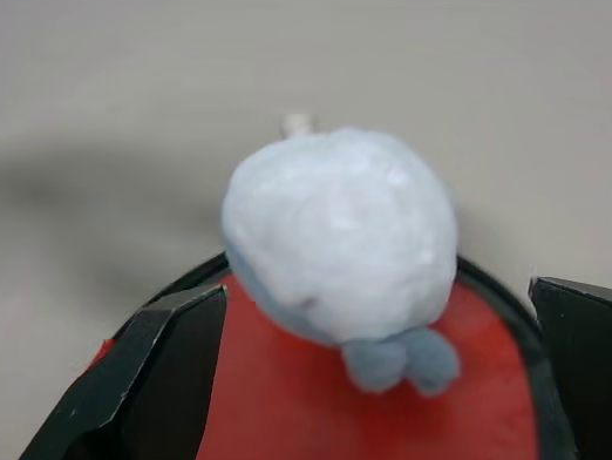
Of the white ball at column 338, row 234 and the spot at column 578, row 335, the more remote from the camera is the white ball at column 338, row 234.
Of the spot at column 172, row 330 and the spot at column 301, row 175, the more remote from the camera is the spot at column 301, row 175.
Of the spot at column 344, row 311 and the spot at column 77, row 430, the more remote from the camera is the spot at column 344, row 311.
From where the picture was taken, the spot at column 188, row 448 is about 7.8 centimeters away.
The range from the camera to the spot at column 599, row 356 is 7.6 centimeters.
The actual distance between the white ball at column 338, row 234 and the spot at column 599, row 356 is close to 7.0 centimeters.
